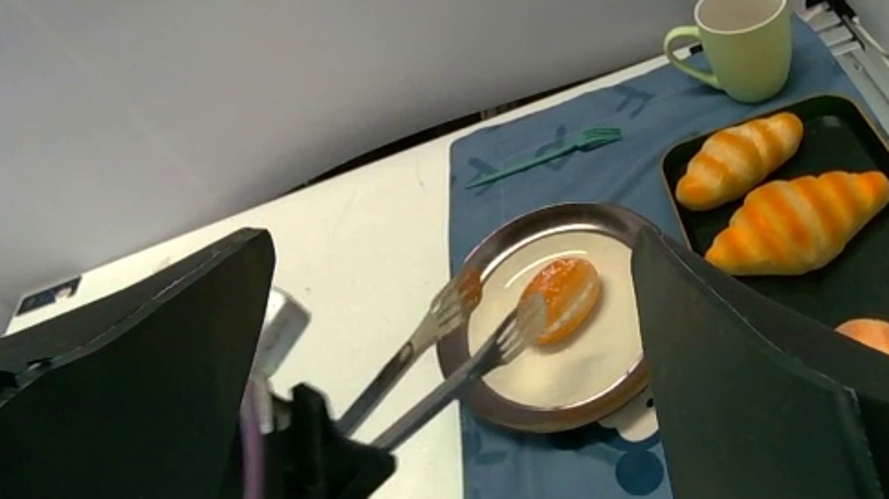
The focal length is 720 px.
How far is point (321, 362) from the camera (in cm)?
71.9
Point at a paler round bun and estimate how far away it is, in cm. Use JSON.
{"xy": [886, 331], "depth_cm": 47.9}
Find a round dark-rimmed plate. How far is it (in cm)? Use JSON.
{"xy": [567, 386], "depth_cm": 57.8}
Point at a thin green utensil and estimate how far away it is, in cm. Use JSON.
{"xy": [592, 138], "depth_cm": 76.7}
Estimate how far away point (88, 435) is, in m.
0.08
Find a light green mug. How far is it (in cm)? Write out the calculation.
Position in the image: (743, 15)
Edge pixels: (701, 1), (785, 80)
Size in the image = sqrt((785 - 701)**2 + (80 - 1)**2) = 115 px
True size ~ 11.2 cm
Depth = focal length * true size / size in the image = 720 * 11.2 / 115 = 70.1 cm
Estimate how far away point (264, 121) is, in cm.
88.3
